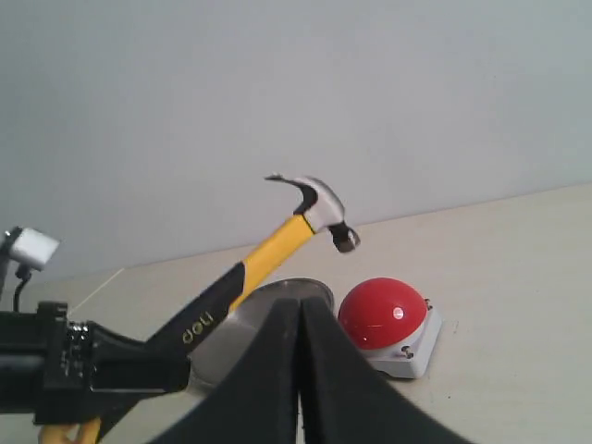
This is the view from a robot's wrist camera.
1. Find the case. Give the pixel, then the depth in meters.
This photo doesn't show any case.
2. Where in the image do you see a red button, and how far from the camera (in meters)?
(x=385, y=314), 0.437 metres
3. I'm checking: the spot at (x=370, y=383) further than 0.057 metres from the camera? (yes/no)
Yes.
4. depth from camera for the spot at (x=300, y=289)
[meters]
0.641 metres.
5. How far away from the viewer does the hammer near (x=278, y=245) sit? [meters]
0.378 metres.
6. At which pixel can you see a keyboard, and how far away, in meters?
I can't find the keyboard in this picture.
